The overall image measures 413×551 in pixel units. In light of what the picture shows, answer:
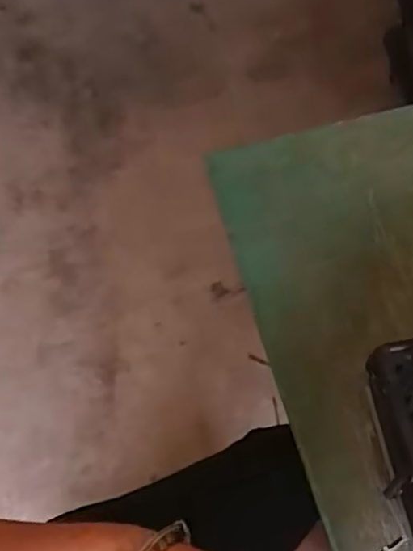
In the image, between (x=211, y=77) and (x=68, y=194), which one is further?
(x=211, y=77)

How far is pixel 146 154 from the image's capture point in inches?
53.23

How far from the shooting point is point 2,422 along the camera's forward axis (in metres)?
1.205

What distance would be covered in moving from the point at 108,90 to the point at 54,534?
1.464 m

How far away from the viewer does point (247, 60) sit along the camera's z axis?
155.1 cm

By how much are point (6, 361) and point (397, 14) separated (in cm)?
122.6

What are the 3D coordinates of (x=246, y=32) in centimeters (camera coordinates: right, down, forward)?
(11.4, -59.3, 152.3)

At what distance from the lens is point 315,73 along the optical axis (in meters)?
1.604

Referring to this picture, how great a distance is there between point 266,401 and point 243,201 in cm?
61.0

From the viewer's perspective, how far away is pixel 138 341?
1.208 metres

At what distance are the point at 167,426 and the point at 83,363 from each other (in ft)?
0.697

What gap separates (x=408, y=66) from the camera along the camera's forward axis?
1474 mm

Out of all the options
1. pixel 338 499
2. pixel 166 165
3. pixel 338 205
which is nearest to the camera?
pixel 338 499

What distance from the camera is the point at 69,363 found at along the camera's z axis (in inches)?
47.45

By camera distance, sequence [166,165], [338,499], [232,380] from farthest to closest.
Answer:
[166,165] > [232,380] > [338,499]

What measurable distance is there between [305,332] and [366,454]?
0.394 feet

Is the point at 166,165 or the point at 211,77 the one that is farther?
the point at 211,77

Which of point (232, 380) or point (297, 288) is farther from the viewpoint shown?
point (232, 380)

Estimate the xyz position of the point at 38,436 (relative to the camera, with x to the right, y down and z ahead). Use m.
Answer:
(-0.315, 0.318, 1.183)

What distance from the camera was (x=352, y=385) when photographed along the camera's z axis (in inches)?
17.80

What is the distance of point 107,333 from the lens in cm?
124.5

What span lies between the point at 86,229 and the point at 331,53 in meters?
0.796

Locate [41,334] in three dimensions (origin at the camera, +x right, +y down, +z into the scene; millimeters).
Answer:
(-320, 127, 1254)
